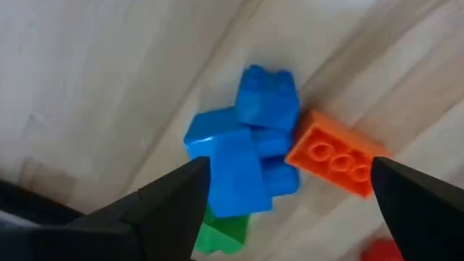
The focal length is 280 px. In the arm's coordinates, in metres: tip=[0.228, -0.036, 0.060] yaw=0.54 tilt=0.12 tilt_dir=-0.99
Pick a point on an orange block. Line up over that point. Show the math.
Orange block: at (337, 159)
Spot straight below the gripper: (286, 120)
Error right in the picture ≈ 0.033 m
Error up in the picture ≈ -0.031 m
Picture right, in the arm's axes = (cos(yaw), sin(yaw)) = (cos(0.54), sin(0.54)) = (0.858, 0.514)
Picture up, in the arm's axes = (-sin(yaw), cos(yaw)) = (-0.514, 0.858)
Move = error right × picture right + error up × picture up = 0.033 × (0.858, 0.514) + (-0.031) × (-0.514, 0.858) = (0.044, -0.010) m
Target = tip + move = (0.228, -0.036) + (0.044, -0.010) = (0.272, -0.046) m
Distance to move = √(0.044² + (-0.010)²) = 0.045 m
Lined up before the move (within 0.02 m)? 0.045 ≥ 0.02, so no
